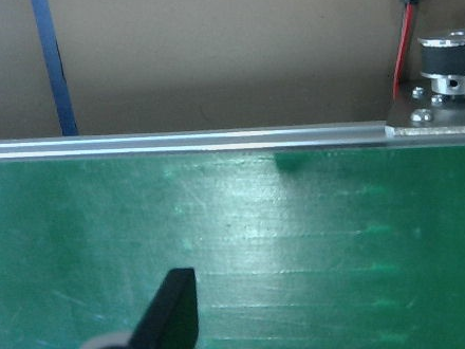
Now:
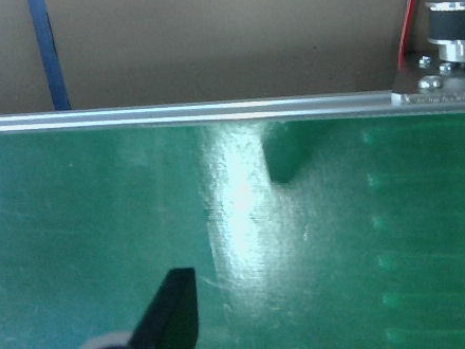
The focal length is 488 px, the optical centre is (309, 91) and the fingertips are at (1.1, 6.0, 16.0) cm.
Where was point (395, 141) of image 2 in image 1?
[388, 170]
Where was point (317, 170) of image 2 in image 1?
[312, 195]
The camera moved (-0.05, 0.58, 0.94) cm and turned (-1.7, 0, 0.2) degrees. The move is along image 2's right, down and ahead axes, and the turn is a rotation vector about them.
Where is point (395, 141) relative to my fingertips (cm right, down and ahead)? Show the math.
Match in image 1: (388, 170)
Lens distortion: small
Corrected for the turn = (388, 170) rotated by (1.7, 0, -0.2) degrees = (388, 155)
Shift in y = 155 − 141 = 14 px
Pixels from centre = 155 − 91 = 64 px
Depth = (focal length × move down − pixels from centre × move ahead) ÷ shift = (488 × 0.58 − 64 × 0.94) ÷ 14 = (283.04 − 60.16) ÷ 14 = 222.88 ÷ 14 = 15.9 cm
Right of the camera = (x − centre x) × depth ÷ focal length = (395 − 309) × 15.9 ÷ 488 = 2.8 cm
Down from the camera = (y − centre y) × depth ÷ focal length = (141 − 91) × 15.9 ÷ 488 = 1.6 cm
From the fingertips = (right, down, depth) − fingertips = (2.8, 1.6, 15.9) − (1.1, 6.0, 16.0) = (1.7, -4.4, -0.1) cm
Between the fingers? no
